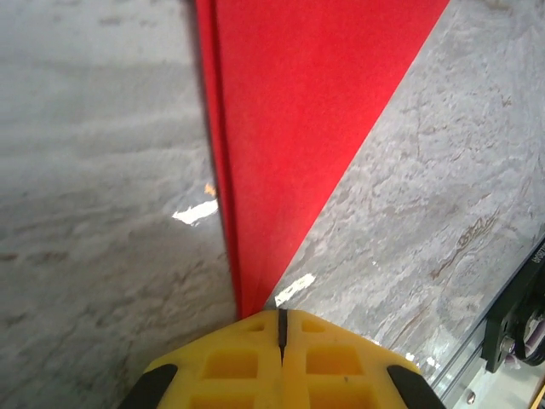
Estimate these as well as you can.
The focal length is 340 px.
**Question:** Depth to the spot at pixel (500,259), please.
**Answer:** Estimated at 0.228 meters.

**Question:** The paper at (289,128) to the spot at pixel (218,219), how far?
**Answer:** Approximately 0.027 meters.

**Question:** How far from the spot at pixel (500,259) is the rail at (461,360)?
**Answer:** About 0.076 meters.

**Question:** So how far is the spot at pixel (500,117) from the spot at pixel (270,143)?
**Answer:** Approximately 0.141 meters.

**Question:** For my depth test, please say which of the rail at (461,360) and the spot at pixel (218,219) is the farther object.
**Answer:** the rail at (461,360)

**Question:** How far away from the viewer does the paper at (289,128) sit?
**Answer:** I'd estimate 0.078 meters.

